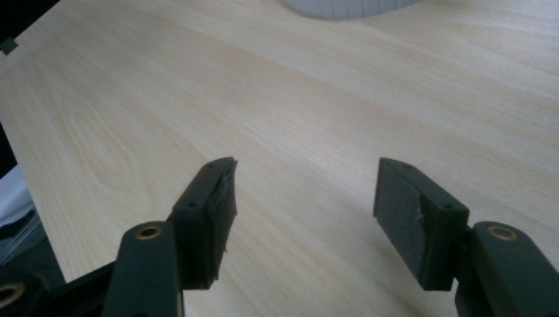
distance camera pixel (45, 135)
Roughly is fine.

26 centimetres, roughly.

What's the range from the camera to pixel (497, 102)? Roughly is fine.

Looks like 14 centimetres.

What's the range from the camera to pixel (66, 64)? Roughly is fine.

That's 31 centimetres.

